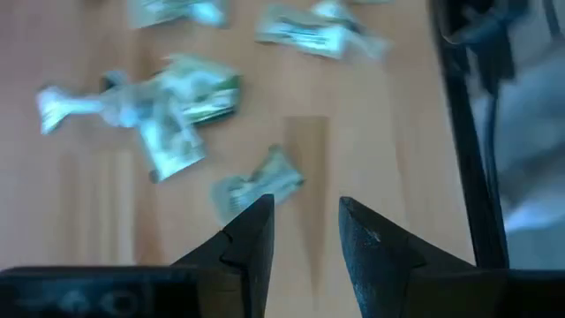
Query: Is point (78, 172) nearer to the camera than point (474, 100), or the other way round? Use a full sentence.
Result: The nearer to the camera, of point (474, 100) and point (78, 172), is point (78, 172).
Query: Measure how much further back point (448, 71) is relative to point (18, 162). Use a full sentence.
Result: In this image, point (448, 71) is behind point (18, 162) by roughly 2.9 inches.
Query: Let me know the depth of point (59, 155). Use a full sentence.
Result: From where the picture was taken, point (59, 155) is about 6.4 inches away.
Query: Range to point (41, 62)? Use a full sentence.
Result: The distance between the lens and point (41, 62) is 6.7 inches.
